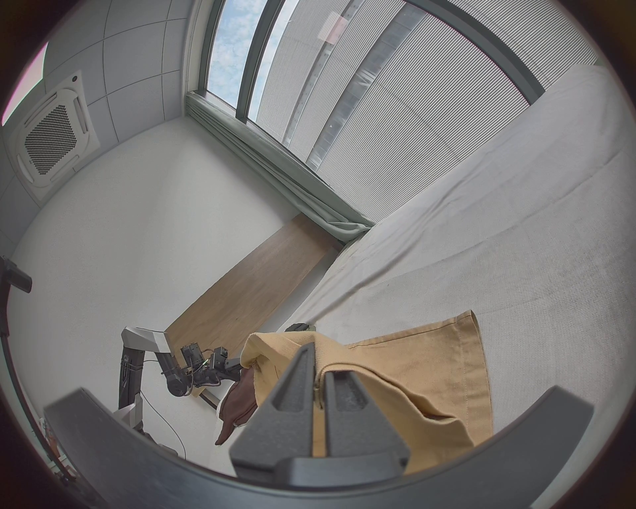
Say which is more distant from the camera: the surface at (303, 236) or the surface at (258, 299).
The more distant is the surface at (303, 236).
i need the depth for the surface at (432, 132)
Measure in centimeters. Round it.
I'd estimate 66 cm.
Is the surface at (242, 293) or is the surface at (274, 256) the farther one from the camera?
That would be the surface at (274, 256).
